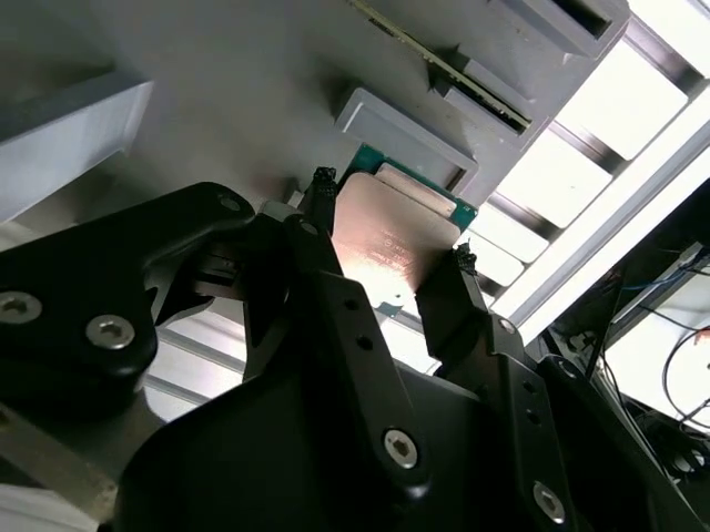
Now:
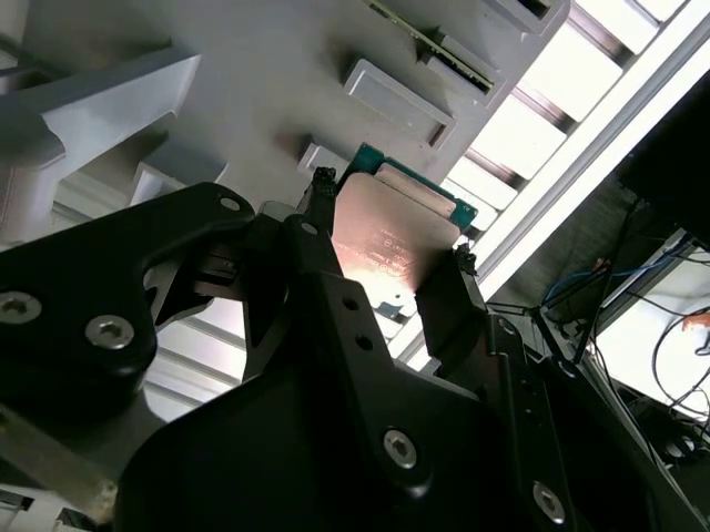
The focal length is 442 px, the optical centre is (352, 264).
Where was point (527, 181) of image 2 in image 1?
[561, 230]
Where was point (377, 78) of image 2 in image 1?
[379, 111]
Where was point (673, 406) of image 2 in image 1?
[684, 421]
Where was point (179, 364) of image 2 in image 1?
hidden
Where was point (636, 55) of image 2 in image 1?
[705, 80]
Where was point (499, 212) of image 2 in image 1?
[526, 265]
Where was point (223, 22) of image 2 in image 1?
[180, 40]
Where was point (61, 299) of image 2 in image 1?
on the gripper
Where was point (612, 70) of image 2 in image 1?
[676, 97]
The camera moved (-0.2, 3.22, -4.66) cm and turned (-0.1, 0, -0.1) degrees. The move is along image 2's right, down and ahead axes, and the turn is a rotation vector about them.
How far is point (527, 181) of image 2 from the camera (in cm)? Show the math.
Match in image 1: (561, 230)
Lens distortion: small
Corrected for the turn = (561, 230) rotated by (0.1, 0, 0.1) degrees = (561, 230)
Disparity in y = 230 - 181 = 49 px
Pixels from centre = 230 - 264 = -34 px
Depth = (focal length * move down - pixels from centre * move ahead) / disparity = (442 * 3.22 - (-34) * (-4.66)) / 49 = (1423.24 - 158.44) / 49 = 1264.8 / 49 = 25.8 cm
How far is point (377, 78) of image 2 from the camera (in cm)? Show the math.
Match in image 1: (379, 111)
Lens distortion: small
Corrected for the turn = (379, 111) rotated by (0.1, 0, 0.1) degrees = (379, 110)
Disparity in y = 110 - 78 = 32 px
Pixels from centre = 110 - 264 = -154 px
Depth = (focal length * move down - pixels from centre * move ahead) / disparity = (442 * 3.22 - (-154) * (-4.66)) / 32 = (1423.24 - 717.64) / 32 = 705.6 / 32 = 22.1 cm
